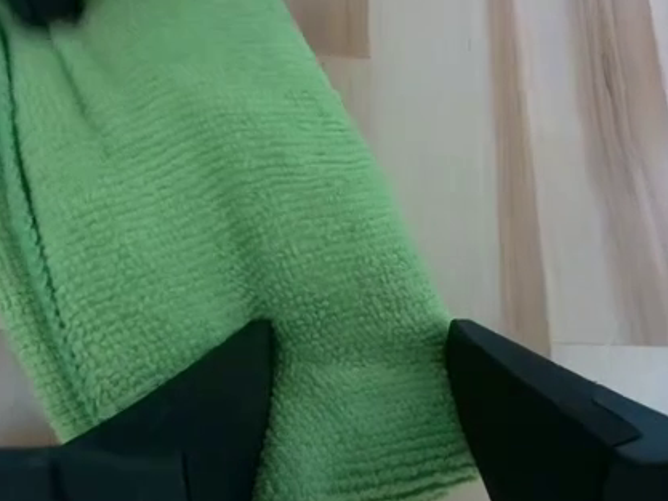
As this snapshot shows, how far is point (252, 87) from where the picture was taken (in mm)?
116

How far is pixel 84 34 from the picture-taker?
118 millimetres

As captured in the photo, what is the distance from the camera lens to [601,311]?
0.125 m

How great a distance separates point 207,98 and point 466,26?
0.233 ft

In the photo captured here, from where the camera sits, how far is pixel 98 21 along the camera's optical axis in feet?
0.388

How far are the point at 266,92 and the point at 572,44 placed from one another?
0.085 m

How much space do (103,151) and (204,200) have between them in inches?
1.00

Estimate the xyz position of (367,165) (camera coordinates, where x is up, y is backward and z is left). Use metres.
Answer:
(0.019, -0.115, -0.007)

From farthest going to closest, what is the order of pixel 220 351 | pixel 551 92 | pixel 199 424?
pixel 551 92
pixel 220 351
pixel 199 424

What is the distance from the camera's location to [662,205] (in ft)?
0.442

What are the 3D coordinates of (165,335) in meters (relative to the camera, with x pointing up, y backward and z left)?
(-0.017, -0.102, 0.034)

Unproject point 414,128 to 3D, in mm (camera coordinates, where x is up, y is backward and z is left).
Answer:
(30, -128, -19)

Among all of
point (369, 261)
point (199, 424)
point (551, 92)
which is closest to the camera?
point (199, 424)

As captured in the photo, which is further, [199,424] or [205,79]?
[205,79]

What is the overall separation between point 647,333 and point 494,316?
0.127 ft

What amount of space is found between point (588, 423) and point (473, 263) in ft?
0.201

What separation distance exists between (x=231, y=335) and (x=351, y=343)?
25 millimetres

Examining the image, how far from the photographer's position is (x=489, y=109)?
132 mm

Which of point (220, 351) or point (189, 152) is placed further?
point (189, 152)

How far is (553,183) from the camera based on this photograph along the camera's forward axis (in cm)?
13.1

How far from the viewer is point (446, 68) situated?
13.3 centimetres

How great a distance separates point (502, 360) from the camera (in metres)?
0.085

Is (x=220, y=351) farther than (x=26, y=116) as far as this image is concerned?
No
